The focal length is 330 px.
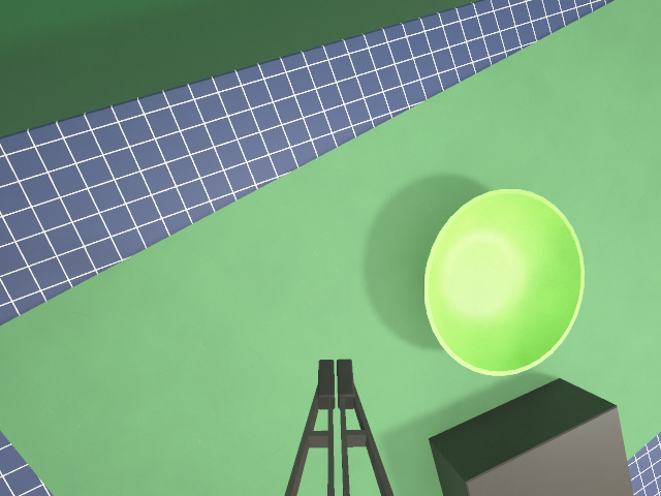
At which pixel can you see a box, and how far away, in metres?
(536, 447), 0.220 metres

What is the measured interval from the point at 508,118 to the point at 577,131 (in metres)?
0.066

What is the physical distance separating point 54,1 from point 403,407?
0.487 metres

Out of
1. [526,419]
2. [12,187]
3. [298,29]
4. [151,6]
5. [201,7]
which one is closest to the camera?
[12,187]

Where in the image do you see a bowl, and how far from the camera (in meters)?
[504, 282], 0.258 meters

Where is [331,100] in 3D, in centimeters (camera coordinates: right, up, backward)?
(0.0, 9.9, -22.5)

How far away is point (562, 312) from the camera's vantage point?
9.60 inches

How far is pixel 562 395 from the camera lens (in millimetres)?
259

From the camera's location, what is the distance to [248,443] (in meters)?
0.223

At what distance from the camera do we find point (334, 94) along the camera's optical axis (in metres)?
0.226

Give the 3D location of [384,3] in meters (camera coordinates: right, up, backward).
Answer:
(0.092, 0.412, -0.564)

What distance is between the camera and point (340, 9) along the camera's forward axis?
53.1cm

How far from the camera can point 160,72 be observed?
0.514 meters

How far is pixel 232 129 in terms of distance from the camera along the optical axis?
0.695 feet

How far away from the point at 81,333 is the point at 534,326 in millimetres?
304

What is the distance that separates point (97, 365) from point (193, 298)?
66 millimetres

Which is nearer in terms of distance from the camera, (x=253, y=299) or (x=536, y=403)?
(x=253, y=299)

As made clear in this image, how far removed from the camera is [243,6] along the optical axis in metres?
0.436

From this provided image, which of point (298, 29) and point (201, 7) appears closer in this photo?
point (201, 7)
